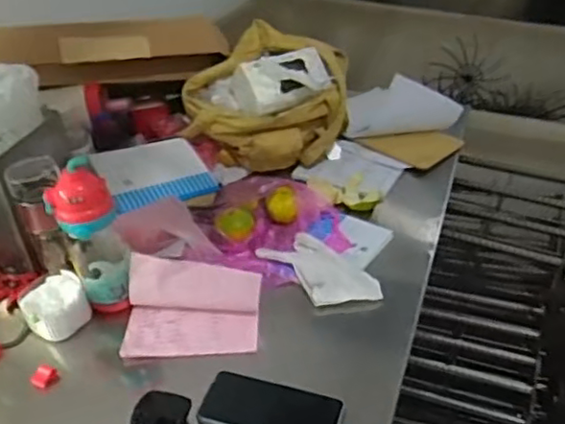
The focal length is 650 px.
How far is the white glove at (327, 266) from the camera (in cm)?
93.8
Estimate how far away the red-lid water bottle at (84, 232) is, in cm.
84.6
